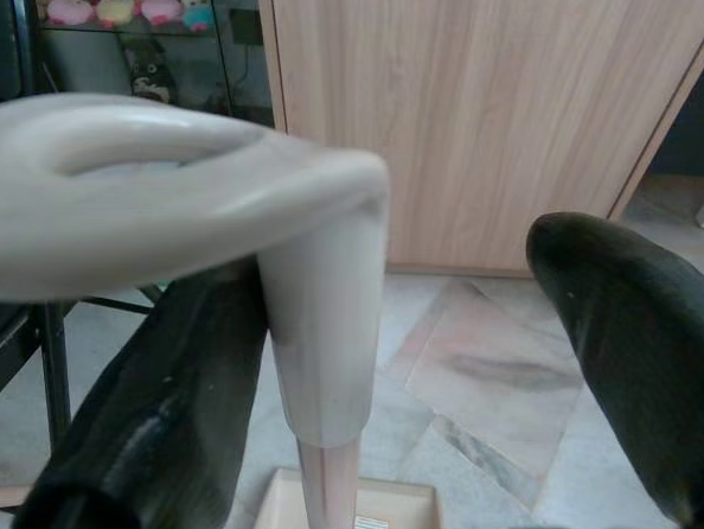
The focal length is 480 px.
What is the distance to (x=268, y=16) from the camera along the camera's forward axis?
609 millimetres

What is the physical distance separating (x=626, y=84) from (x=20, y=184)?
2.487 ft

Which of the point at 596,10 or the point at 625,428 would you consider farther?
the point at 596,10

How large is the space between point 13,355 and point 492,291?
83.5 cm

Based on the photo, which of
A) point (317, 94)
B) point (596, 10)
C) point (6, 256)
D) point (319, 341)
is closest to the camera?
point (6, 256)

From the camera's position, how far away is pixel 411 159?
2.535 ft

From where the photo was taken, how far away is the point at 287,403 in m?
0.11

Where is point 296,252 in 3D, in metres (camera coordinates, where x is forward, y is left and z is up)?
(0.074, 0.008, 0.002)

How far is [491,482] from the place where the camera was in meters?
0.77

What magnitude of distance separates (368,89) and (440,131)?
130mm

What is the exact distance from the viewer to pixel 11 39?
0.40 m

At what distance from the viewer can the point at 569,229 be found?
9.0 cm

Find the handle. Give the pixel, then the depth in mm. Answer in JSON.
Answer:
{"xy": [321, 367], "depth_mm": 95}

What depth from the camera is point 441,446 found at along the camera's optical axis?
806 millimetres

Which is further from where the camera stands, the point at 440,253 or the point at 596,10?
the point at 440,253

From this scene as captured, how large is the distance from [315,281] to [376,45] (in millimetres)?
631

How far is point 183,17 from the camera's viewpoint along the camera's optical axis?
86.8 cm

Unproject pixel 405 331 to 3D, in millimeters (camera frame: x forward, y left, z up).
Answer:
(956, -107, -132)
